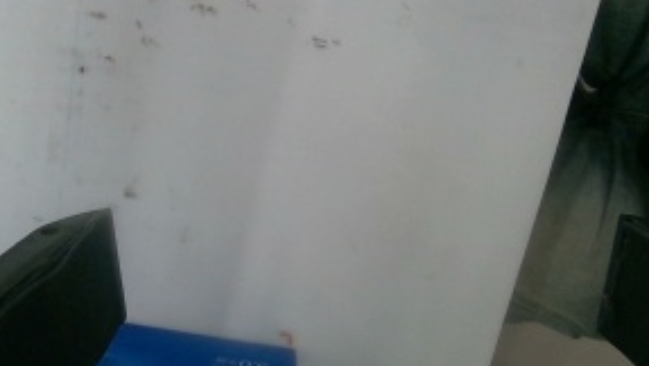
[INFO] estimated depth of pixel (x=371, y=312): 324mm
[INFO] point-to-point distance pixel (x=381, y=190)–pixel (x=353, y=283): 63mm
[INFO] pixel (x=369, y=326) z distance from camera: 326mm
